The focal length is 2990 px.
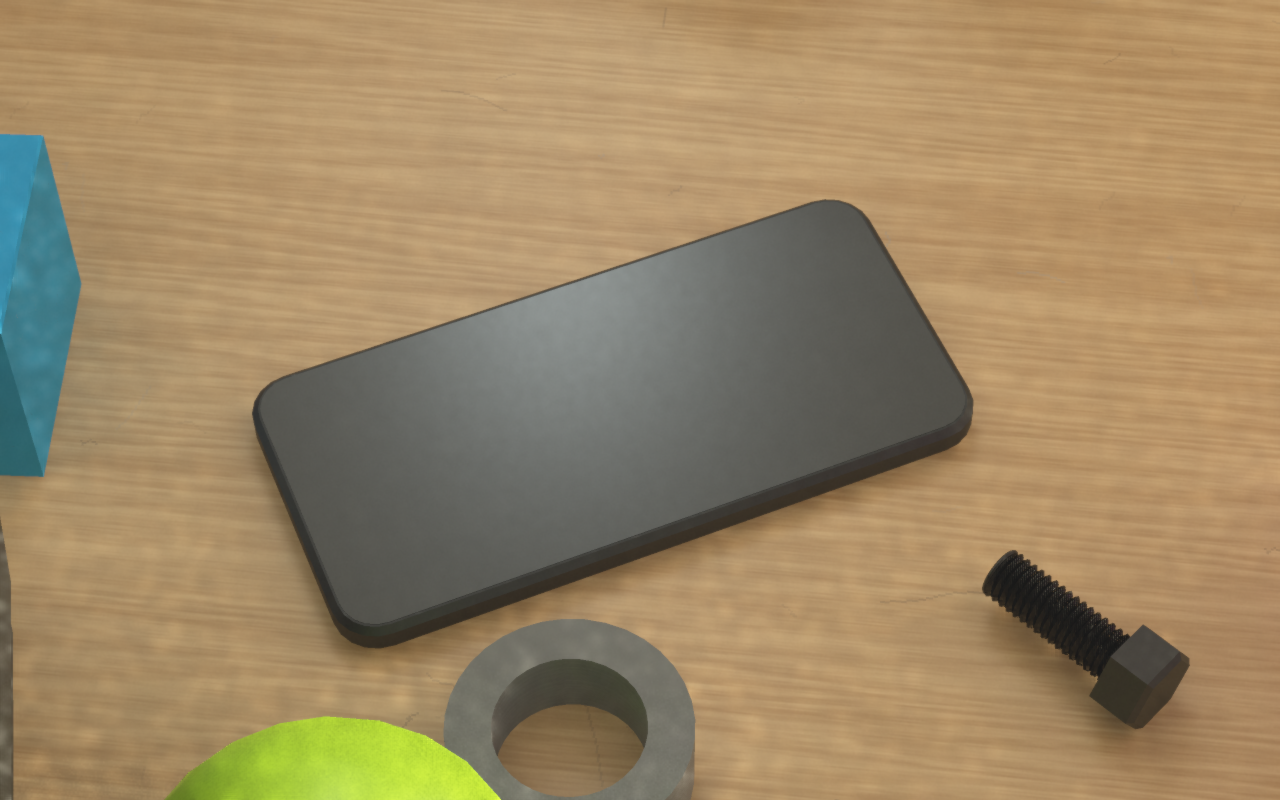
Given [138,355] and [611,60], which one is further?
[611,60]

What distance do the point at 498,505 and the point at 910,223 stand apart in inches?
5.02

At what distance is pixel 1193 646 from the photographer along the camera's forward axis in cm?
63.9

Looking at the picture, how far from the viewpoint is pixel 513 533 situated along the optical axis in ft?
2.123

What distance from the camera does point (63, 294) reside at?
678mm

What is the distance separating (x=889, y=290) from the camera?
685mm

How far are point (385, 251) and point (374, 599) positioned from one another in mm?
101

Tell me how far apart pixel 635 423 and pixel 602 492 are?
2.0 cm

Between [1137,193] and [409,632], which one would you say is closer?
[409,632]

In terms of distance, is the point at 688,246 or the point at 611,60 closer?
the point at 688,246

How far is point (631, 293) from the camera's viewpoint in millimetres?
685

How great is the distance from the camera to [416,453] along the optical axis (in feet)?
2.163

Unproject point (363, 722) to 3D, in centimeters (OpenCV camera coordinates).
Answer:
(-5.2, 6.0, 56.0)

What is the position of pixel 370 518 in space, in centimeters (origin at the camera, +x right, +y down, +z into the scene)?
(-5.9, 2.6, 64.9)

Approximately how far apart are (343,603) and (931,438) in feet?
0.442

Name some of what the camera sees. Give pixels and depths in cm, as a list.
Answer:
- bolt [1091, 641]: 62.5 cm

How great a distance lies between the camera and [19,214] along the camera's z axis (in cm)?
64.0

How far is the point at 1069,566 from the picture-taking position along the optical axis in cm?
65.1
